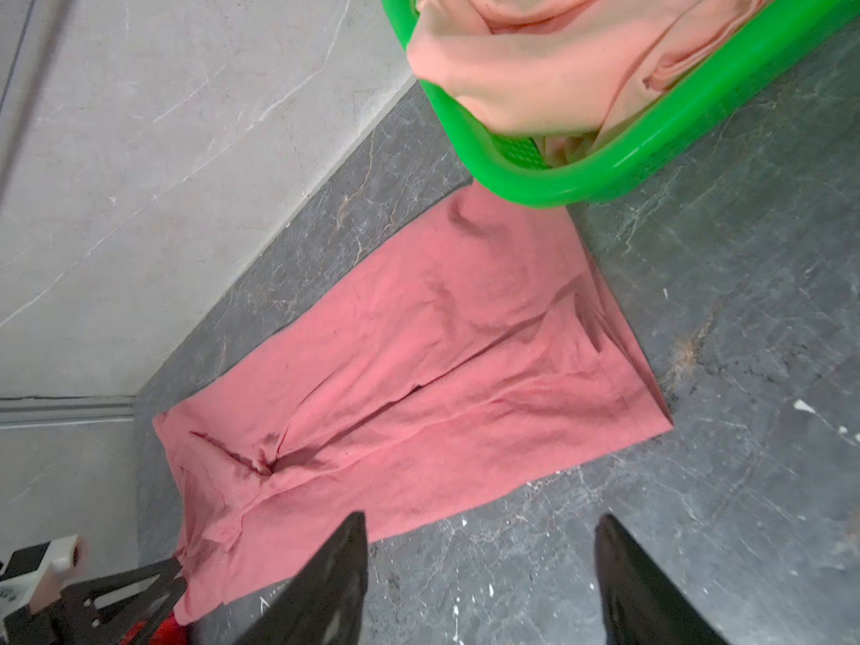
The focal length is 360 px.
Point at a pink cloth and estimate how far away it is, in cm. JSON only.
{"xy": [459, 374], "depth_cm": 28.1}
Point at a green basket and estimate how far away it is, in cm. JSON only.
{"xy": [792, 25], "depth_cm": 12.5}
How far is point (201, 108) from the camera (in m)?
0.347
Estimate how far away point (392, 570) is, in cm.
31.1
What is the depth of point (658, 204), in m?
0.232
